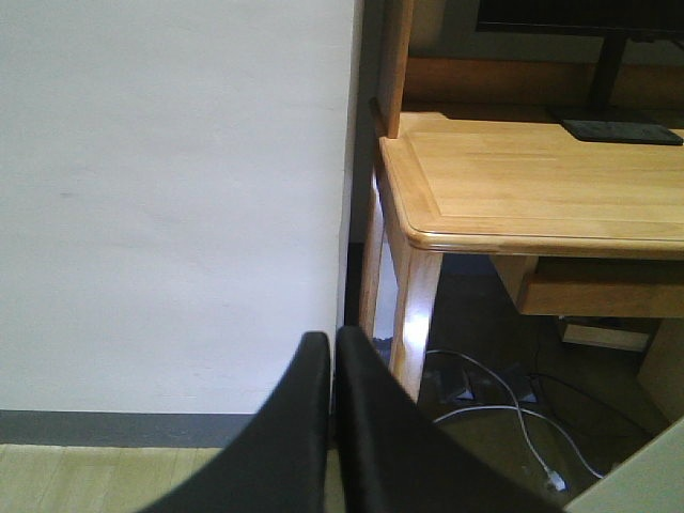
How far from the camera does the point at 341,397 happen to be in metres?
0.101

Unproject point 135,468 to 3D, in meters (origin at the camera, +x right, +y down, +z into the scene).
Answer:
(-0.392, 0.472, 1.076)

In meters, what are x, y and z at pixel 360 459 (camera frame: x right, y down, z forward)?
(0.004, 0.031, 0.074)

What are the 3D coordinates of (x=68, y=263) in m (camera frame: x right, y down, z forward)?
(-0.452, 0.050, 0.922)

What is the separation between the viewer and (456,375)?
139.2 centimetres

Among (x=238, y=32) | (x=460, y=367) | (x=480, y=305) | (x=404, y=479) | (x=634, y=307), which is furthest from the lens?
(x=480, y=305)

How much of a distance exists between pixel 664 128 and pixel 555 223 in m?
0.416

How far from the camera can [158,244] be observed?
905 millimetres

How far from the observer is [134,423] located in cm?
110.6

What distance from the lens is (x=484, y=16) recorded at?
2.525 ft

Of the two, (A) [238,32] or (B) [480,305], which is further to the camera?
(B) [480,305]

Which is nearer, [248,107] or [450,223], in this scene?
[450,223]

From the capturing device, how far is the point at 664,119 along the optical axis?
893mm

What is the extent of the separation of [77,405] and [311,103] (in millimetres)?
789

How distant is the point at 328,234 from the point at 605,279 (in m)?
0.427

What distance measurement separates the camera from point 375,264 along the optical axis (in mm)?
1106

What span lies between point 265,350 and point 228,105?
18.90 inches

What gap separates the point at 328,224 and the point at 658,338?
102.7cm

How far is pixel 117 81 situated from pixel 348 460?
78.7 cm

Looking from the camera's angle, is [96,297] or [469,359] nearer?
[96,297]

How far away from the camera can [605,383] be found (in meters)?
1.399

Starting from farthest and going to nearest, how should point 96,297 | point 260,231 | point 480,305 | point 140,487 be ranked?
point 480,305 > point 140,487 > point 96,297 > point 260,231

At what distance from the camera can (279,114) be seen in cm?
79.7
